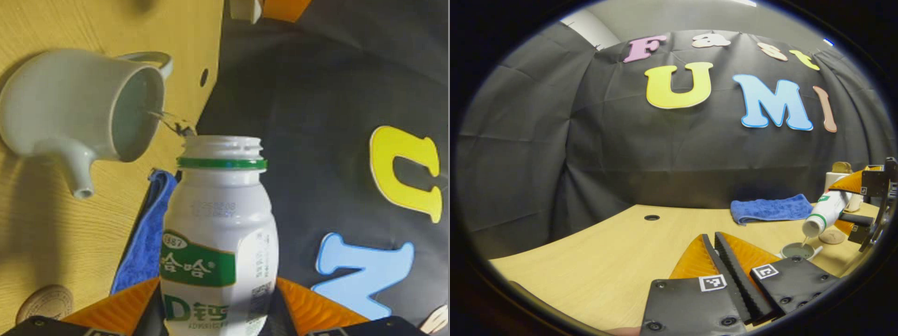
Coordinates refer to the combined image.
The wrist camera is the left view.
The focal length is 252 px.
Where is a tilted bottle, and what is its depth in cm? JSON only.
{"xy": [219, 254], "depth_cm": 9.7}
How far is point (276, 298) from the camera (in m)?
0.12
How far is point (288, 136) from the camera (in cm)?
60.1
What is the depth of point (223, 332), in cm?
10.6
